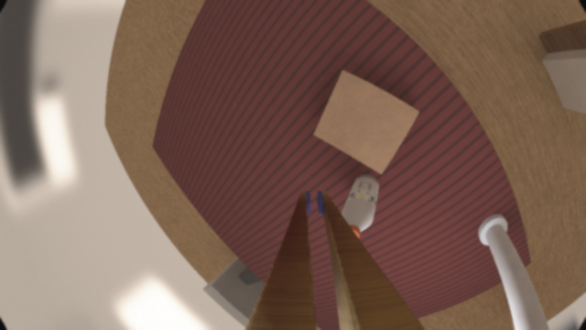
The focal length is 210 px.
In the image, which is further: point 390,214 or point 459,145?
point 390,214

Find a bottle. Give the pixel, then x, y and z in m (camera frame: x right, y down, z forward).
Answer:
(361,203), at (0.124, 0.071, 0.354)

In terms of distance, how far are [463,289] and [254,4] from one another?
3.562 feet

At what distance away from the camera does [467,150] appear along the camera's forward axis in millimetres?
338

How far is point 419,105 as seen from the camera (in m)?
0.362

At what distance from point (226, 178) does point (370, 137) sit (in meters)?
0.509

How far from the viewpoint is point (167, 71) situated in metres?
1.949

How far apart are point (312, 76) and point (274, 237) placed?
0.537 m

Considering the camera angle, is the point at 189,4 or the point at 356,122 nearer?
the point at 356,122

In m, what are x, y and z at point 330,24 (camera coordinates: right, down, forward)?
(0.083, -0.314, 0.379)

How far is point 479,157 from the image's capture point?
326 mm

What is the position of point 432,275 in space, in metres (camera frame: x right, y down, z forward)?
(0.432, 0.342, 0.467)

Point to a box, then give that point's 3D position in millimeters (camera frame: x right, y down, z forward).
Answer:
(365, 121), at (136, -82, 362)

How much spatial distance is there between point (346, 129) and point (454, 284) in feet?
2.045

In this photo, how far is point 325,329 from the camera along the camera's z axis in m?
0.815

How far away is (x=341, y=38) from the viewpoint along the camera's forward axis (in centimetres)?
38.2

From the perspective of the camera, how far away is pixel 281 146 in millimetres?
547

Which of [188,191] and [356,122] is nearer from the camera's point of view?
[356,122]

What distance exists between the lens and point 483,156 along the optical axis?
0.320 meters
